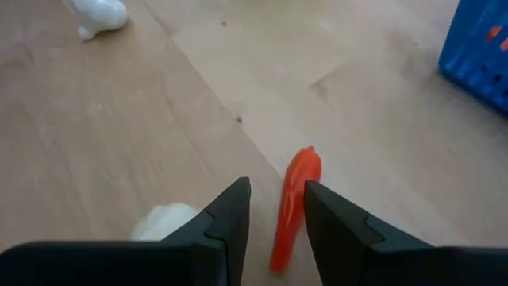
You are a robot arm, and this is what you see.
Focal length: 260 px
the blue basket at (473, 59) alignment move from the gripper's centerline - right by 9.6 centimeters; up by 5.0 centimeters
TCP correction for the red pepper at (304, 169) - right by 1.3 centimeters; up by 0.2 centimeters
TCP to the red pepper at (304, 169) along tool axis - 1.4 centimeters
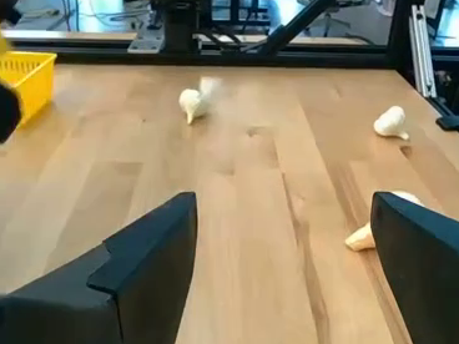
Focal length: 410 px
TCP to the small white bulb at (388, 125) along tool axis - 35.7 centimeters
